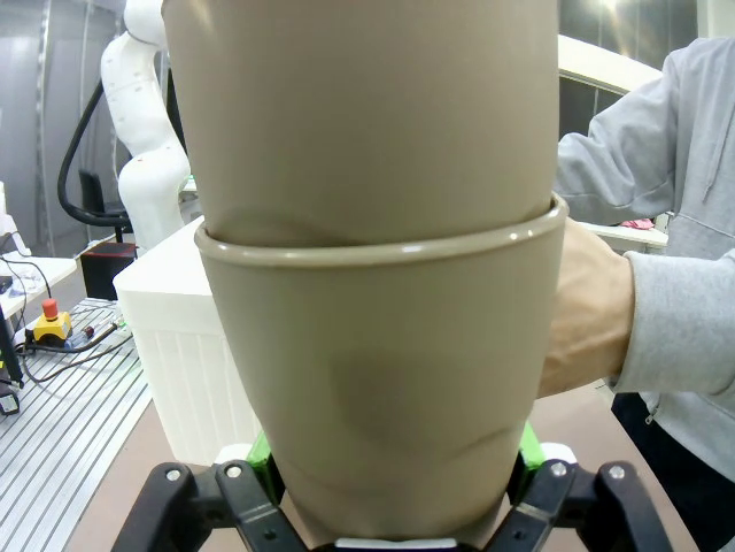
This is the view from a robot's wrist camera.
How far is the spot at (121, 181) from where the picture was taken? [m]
Roughly 0.690 metres
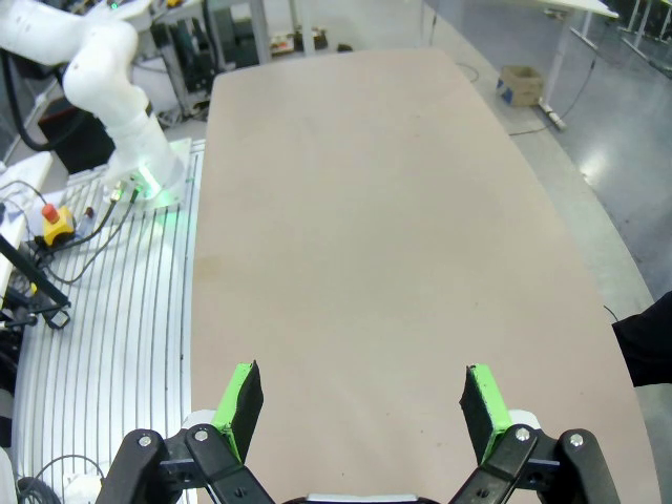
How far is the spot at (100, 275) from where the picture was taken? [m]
Roughly 0.727 metres
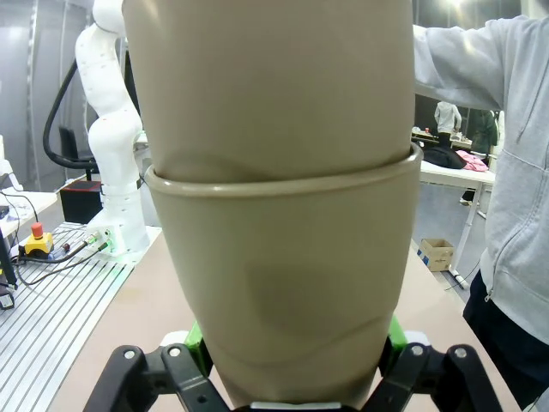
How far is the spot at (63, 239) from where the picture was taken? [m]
Roughly 0.864 metres
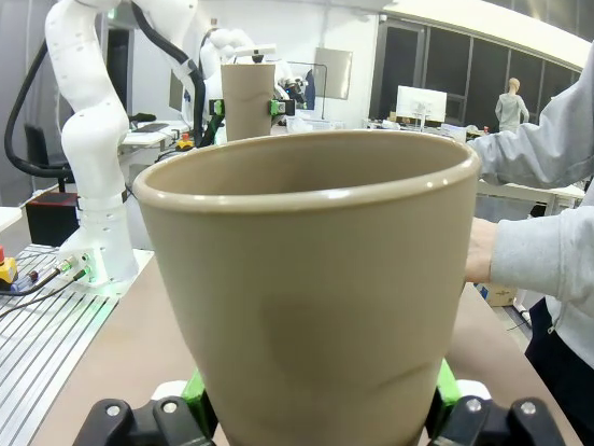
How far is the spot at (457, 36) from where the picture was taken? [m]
Roughly 5.723 metres
